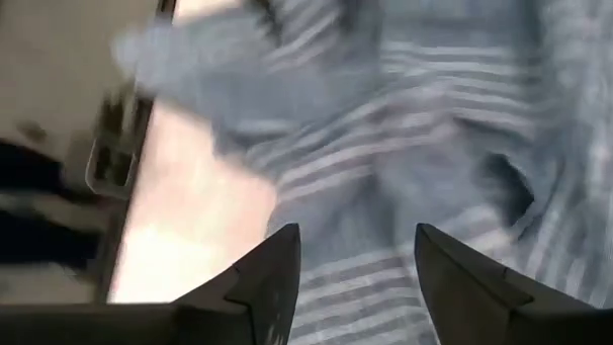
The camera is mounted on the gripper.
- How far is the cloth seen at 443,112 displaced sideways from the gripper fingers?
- 85 mm right
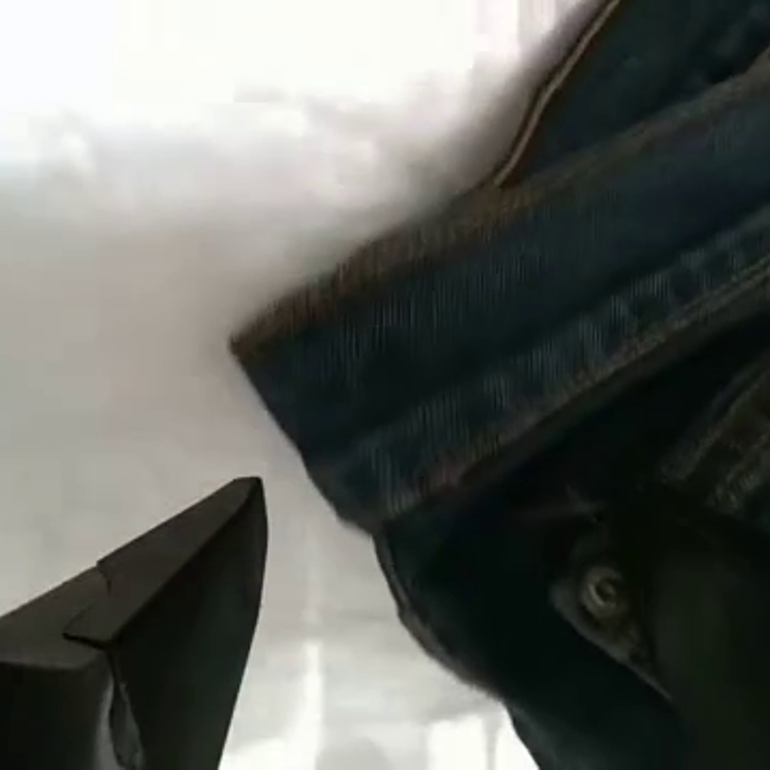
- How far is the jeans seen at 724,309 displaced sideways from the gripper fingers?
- 53 mm right
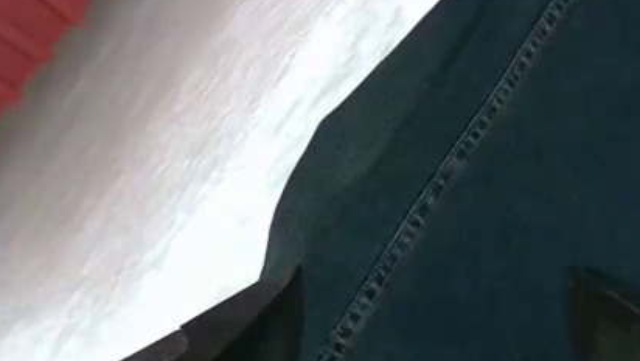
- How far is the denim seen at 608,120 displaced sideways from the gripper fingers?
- 123 mm right
